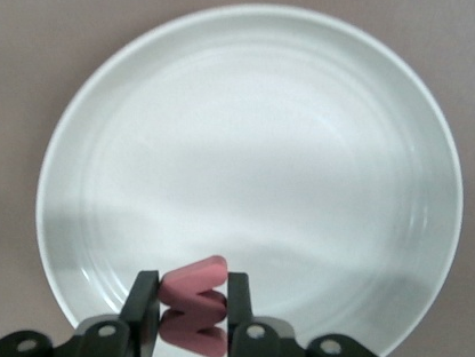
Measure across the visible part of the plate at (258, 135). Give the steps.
Real span ≈ 18.9 cm
Opposite edges: (46, 153), (462, 193)
Span in the image = √((462 − 46)² + (193 − 153)²) = 418 px
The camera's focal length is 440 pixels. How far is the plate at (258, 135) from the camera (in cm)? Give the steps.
Depth = focal length × real span / span in the image = 440 × 18.9 / 418 = 19.9 cm
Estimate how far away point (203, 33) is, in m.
0.192
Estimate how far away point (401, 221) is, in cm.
22.3
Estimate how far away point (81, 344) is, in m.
0.112
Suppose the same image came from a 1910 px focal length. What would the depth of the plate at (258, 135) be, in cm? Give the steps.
Depth = focal length × real span / span in the image = 1910 × 18.9 / 418 = 86.4 cm
